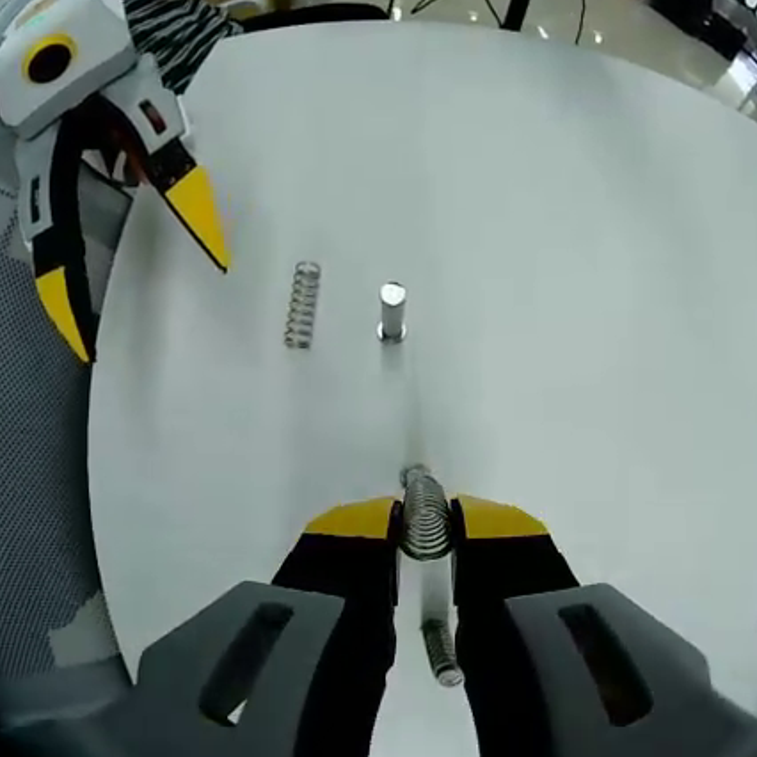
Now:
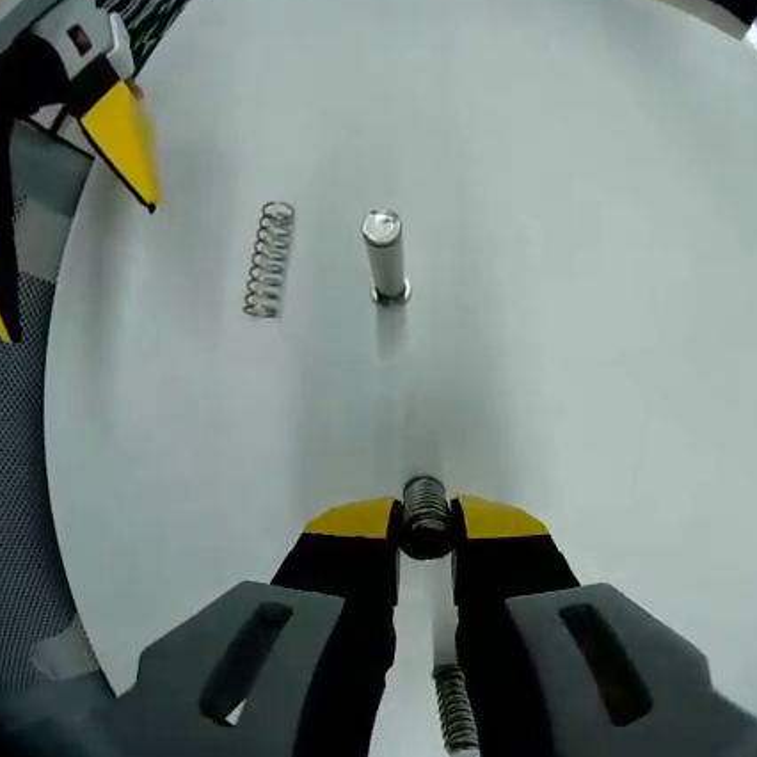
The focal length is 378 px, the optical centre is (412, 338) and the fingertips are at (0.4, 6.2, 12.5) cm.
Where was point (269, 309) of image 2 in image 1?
[302, 343]
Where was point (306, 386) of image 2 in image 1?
[329, 401]
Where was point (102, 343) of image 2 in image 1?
[147, 362]
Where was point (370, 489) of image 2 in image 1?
[371, 490]
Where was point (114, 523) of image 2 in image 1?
[153, 514]
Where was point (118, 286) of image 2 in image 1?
[164, 316]
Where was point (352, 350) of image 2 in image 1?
[361, 377]
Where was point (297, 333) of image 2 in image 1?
[322, 361]
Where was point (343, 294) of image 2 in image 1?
[356, 331]
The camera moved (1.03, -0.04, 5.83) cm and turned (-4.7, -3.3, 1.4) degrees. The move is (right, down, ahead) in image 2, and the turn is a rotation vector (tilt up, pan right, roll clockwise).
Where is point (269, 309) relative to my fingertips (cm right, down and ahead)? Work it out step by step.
In image 1: (302, 343)
Lens distortion: small
Corrected for the turn = (302, 343) rotated by (4.7, 3.3, -1.4) degrees = (325, 314)
Parallax in x = 325 - 269 = 56 px
Pixels from centre = 325 - 412 = -87 px
Depth = (focal length * move right - pixels from centre * move ahead) / parallax = (378 * 1.03 - (-87) * 5.83) / 56 = (389.34 - (-507.21)) / 56 = 896.55 / 56 = 16.0 cm
Right of the camera: about -6.4 cm
Down from the camera: about -1.3 cm
From the fingertips = (right, down, depth) - fingertips = (-6.4, -1.3, 16.0) - (0.4, 6.2, 12.5) = (-6.8, -7.5, 3.5) cm
Would closing now pinch that exact spot? no
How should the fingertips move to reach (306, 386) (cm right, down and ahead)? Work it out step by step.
In image 1: (329, 401)
Lens distortion: small
Corrected for the turn = (329, 401) rotated by (4.7, 3.3, -1.4) degrees = (353, 371)
Parallax in x = 353 - 306 = 47 px
Pixels from centre = 353 - 412 = -59 px
Depth = (focal length * move right - pixels from centre * move ahead) / parallax = (378 * 1.03 - (-59) * 5.83) / 47 = (389.34 - (-343.97)) / 47 = 733.31 / 47 = 15.6 cm
Right of the camera = (x - centre x) * depth / focal length = (306 - 412) * 15.6 / 378 = -4.4 cm
Down from the camera = (y - centre y) * depth / focal length = (386 - 338) * 15.6 / 378 = 2.0 cm
From the fingertips = (right, down, depth) - fingertips = (-4.4, 2.0, 15.6) - (0.4, 6.2, 12.5) = (-4.8, -4.2, 3.1) cm
Would closing now pinch that exact spot? no
